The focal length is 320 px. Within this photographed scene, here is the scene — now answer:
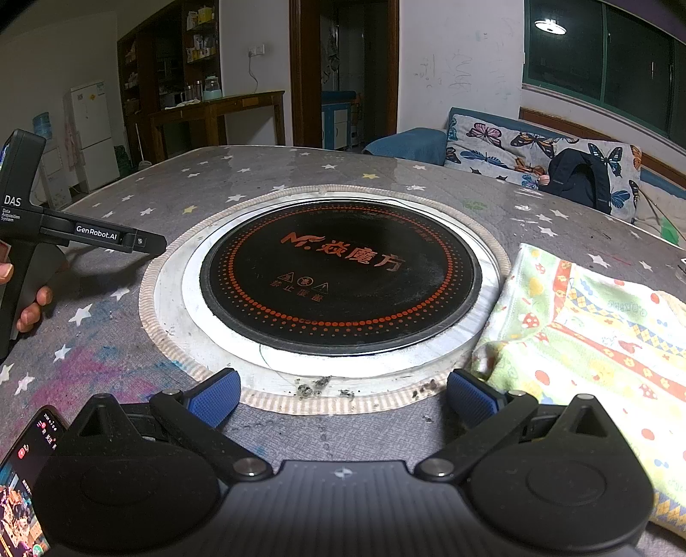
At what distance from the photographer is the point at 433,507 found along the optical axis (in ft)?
0.148

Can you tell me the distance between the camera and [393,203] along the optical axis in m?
0.369

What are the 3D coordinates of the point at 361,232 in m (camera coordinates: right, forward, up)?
(0.016, 0.309, 0.066)

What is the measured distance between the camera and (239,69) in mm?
2138

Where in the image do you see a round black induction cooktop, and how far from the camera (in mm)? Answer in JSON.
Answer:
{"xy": [339, 274], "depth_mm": 251}

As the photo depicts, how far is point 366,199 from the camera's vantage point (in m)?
0.378

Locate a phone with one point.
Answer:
[24,484]

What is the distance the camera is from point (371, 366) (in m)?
0.178

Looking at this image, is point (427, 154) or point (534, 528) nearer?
point (534, 528)

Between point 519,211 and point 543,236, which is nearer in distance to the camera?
point 543,236

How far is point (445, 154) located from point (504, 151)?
335 millimetres

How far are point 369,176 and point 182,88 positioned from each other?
180.47 inches

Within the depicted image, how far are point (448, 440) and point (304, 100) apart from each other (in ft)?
8.616

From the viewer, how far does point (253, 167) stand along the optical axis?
50.2cm

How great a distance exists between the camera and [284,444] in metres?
0.138

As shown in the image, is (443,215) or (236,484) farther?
(443,215)

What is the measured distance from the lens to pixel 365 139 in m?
3.619

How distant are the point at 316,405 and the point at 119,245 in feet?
0.684

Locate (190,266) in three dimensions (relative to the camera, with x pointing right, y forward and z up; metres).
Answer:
(-0.139, 0.262, 0.030)
